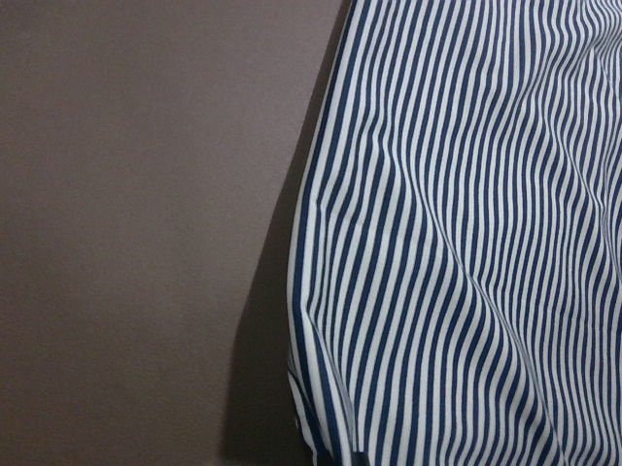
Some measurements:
- Check if the spot at pixel <7, 363> is closer to camera than the spot at pixel <516, 346>. Write 1 for yes and 0 for no.
- 1
- Check if the spot at pixel <355, 313> is closer to camera than the spot at pixel <36, 382>. Write 1 for yes and 0 for no.
- 0
- Check if the spot at pixel <225, 231> is closer to camera than the spot at pixel <427, 237>. Write 1 for yes and 0 for no.
- 1
